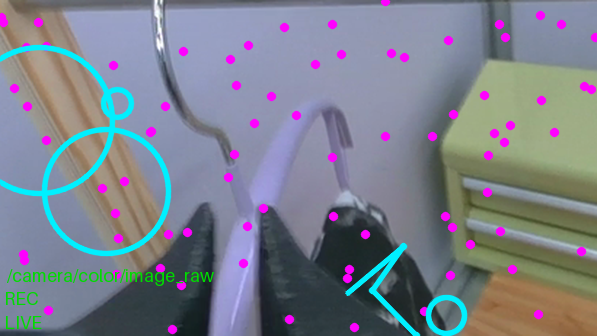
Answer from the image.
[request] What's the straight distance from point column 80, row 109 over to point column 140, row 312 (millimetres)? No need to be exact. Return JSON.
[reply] {"answer_mm": 124}
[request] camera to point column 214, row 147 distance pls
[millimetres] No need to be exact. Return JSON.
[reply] {"answer_mm": 422}
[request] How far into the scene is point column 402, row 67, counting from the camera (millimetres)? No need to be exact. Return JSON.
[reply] {"answer_mm": 632}
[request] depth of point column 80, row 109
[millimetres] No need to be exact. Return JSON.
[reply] {"answer_mm": 194}
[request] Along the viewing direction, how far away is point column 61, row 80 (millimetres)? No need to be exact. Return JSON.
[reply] {"answer_mm": 185}
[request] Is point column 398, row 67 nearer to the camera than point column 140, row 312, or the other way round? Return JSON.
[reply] {"answer": "point column 140, row 312"}
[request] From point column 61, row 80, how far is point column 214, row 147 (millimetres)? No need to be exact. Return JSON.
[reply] {"answer_mm": 237}
